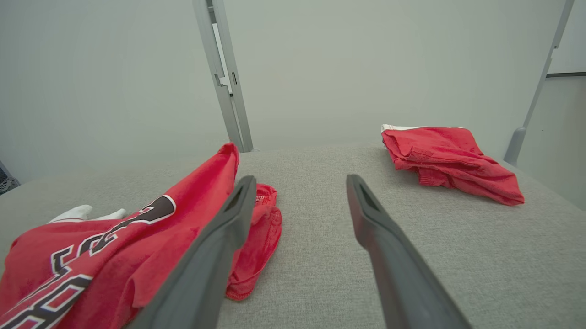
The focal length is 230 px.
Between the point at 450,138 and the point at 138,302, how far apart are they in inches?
17.68

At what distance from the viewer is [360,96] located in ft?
2.339

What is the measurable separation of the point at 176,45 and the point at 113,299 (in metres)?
0.687

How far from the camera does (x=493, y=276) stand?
0.199 metres

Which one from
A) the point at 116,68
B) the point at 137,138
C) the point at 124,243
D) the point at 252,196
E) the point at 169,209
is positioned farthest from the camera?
the point at 137,138

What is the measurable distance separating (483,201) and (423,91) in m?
0.528

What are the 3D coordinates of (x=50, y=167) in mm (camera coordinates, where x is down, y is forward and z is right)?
(17, 849, -948)

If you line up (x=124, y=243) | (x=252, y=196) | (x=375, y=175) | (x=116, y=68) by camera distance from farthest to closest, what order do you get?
(x=116, y=68) → (x=375, y=175) → (x=124, y=243) → (x=252, y=196)

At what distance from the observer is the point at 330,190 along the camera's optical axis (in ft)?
1.069

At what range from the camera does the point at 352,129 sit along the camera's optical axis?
30.07 inches

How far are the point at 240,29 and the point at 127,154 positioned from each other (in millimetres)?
602

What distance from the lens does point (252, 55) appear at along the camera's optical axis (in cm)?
66.1

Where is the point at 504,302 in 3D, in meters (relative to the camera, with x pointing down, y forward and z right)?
(0.118, 0.180, 0.179)

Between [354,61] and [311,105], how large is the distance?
0.179 meters

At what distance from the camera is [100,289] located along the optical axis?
16.5 cm

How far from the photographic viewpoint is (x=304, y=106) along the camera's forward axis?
73.0 centimetres

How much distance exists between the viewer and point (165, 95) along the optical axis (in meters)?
0.718

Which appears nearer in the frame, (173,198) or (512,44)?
(173,198)

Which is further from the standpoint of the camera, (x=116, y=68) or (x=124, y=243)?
(x=116, y=68)

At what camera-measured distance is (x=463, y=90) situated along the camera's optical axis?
0.696 m

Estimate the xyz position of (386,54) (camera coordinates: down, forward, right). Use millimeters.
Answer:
(-316, 653, 275)

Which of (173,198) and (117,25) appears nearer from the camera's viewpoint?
(173,198)

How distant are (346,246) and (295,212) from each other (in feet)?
0.252
